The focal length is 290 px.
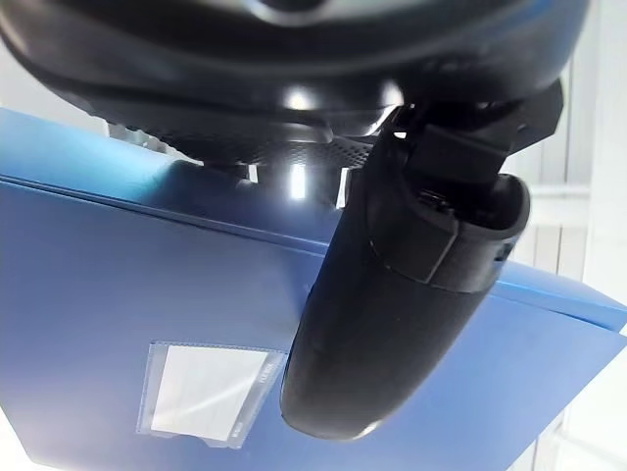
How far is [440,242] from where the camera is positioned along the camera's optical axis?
0.161 ft

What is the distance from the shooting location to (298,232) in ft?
0.32

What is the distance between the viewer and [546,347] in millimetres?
143

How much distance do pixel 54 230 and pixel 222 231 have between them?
0.171 ft

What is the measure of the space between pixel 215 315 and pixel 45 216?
60 millimetres

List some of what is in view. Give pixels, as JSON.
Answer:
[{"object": "clear label pocket", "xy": [206, 392]}]

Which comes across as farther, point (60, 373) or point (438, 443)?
point (438, 443)

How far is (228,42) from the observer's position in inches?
1.57

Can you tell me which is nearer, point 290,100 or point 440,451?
point 290,100

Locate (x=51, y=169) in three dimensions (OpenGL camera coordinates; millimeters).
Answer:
(-86, 26, -92)

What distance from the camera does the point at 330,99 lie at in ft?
0.15

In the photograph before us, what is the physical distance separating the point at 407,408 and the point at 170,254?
137mm

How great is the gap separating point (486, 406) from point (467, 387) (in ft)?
0.07

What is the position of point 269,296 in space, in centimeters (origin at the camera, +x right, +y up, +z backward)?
(-2.0, -1.7, -10.8)

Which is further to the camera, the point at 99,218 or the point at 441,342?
the point at 99,218

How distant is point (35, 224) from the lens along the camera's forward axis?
91mm

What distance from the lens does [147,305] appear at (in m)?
0.11

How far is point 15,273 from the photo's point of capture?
100 mm
